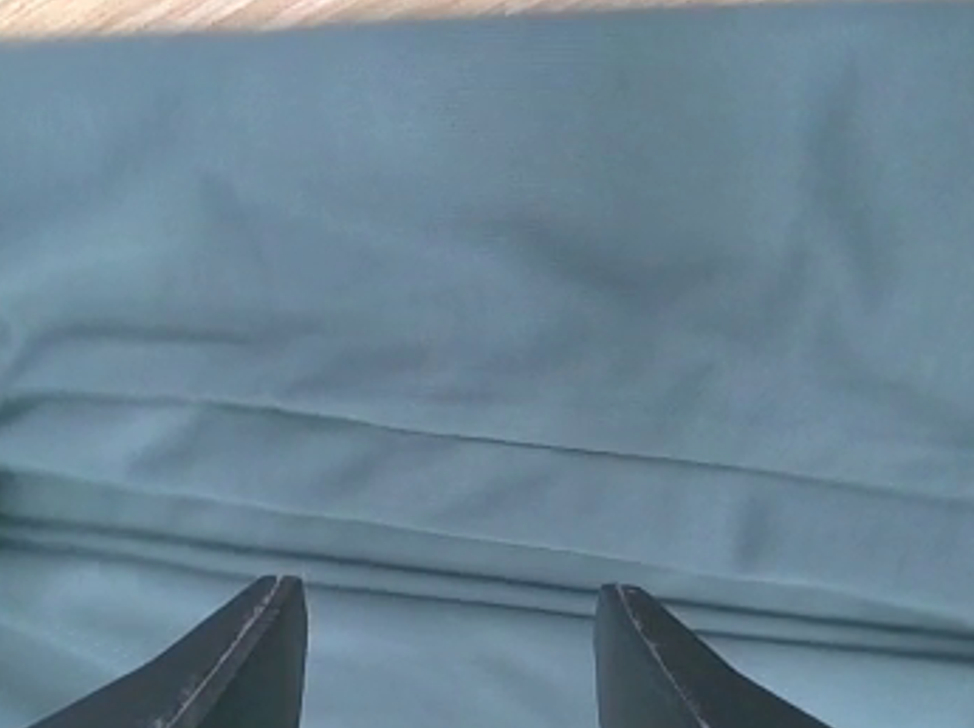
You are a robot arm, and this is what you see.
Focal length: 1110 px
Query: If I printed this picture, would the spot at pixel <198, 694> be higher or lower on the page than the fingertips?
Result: lower
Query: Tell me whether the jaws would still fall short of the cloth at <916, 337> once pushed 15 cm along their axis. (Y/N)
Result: N
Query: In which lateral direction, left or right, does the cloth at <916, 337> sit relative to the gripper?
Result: right
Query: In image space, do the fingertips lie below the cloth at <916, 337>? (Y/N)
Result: Y
